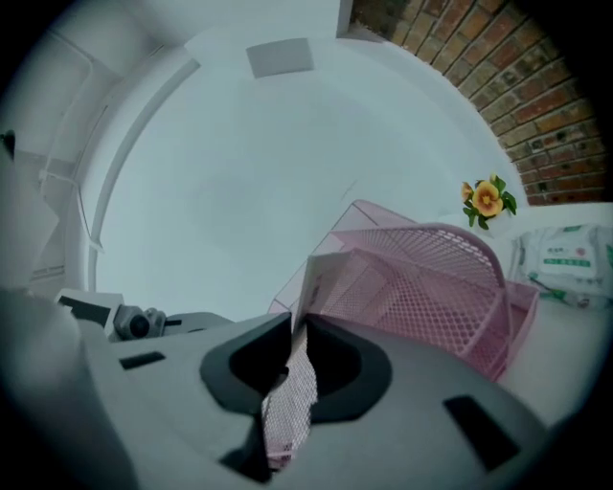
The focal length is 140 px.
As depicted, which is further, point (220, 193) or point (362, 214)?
point (220, 193)

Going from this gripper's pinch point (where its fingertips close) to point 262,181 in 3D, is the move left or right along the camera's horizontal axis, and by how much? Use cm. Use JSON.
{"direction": "left", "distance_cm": 10.8}

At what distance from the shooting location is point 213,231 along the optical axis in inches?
15.55

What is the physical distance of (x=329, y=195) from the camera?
0.380m

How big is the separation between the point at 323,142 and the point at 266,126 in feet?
0.600

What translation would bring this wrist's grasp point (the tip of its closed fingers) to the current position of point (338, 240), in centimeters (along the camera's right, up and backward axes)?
(8.8, 6.2, -22.8)

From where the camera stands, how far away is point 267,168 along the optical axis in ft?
1.239

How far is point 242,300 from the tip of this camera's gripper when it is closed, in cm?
37.4

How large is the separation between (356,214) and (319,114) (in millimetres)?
346

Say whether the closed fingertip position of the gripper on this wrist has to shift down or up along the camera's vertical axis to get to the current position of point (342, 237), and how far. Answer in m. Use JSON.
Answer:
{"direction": "up", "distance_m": 0.068}

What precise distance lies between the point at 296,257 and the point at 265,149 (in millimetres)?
329

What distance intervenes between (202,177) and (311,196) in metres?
0.355

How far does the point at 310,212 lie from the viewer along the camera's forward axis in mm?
385

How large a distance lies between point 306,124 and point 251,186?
25.1cm

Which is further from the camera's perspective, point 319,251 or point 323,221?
point 323,221

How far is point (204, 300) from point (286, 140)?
0.571 m

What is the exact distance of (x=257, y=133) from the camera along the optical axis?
0.369 metres

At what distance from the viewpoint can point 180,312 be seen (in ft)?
1.380

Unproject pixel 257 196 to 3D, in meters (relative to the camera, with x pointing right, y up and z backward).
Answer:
(-0.131, 0.135, -0.384)

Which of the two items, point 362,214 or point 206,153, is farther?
point 206,153

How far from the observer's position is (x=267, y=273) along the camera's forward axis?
1.314 ft

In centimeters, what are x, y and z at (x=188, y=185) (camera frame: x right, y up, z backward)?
(-38.4, 19.8, -38.5)

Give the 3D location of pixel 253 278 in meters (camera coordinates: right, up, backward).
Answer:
(-0.147, -0.100, -0.403)

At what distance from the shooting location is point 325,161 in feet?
1.223

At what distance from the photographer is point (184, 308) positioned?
1.376ft
